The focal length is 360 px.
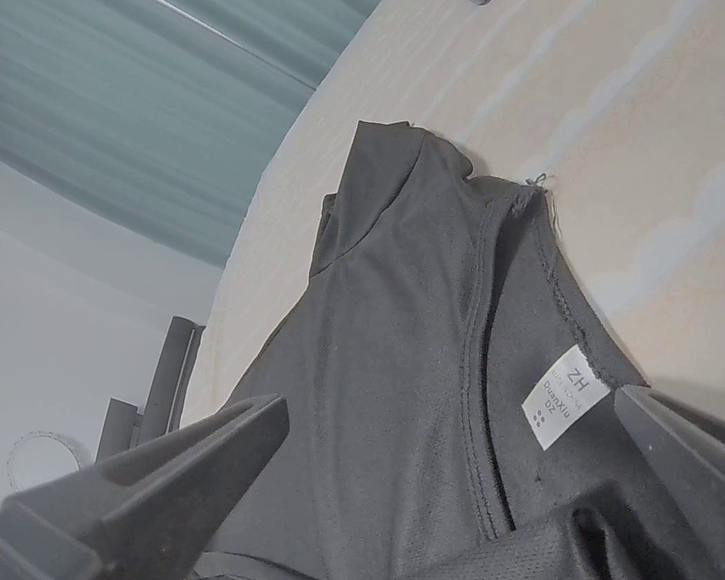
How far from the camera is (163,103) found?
158.6 centimetres

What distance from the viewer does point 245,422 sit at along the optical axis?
0.09m

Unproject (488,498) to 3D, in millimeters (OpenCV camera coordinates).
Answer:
(43, 80, 123)

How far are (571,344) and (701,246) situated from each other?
55 millimetres

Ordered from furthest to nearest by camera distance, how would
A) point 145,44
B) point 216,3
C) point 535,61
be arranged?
point 145,44 > point 216,3 > point 535,61

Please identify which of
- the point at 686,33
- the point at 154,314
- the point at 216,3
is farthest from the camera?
the point at 154,314

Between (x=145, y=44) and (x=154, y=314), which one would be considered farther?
(x=154, y=314)

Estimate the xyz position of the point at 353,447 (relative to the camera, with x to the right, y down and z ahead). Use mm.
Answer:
(-7, 94, 215)

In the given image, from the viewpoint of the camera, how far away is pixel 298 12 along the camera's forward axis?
1201 mm

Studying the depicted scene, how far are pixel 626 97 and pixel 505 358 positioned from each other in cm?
12.6

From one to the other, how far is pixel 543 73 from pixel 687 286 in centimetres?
15.0

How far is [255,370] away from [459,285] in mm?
353

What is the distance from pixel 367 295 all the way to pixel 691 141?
21.1cm

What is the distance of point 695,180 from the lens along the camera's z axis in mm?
84

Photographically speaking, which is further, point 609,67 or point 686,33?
point 609,67

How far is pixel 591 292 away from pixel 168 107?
6.726 ft

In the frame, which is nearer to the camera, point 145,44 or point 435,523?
point 435,523

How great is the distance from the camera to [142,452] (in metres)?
0.07

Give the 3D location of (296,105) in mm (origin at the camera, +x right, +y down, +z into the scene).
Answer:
(-340, -849, 1575)

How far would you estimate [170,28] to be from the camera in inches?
49.65

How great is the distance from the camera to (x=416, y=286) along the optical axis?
20.9cm

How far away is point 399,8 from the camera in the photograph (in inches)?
22.98

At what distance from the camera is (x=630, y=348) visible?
3.80 inches
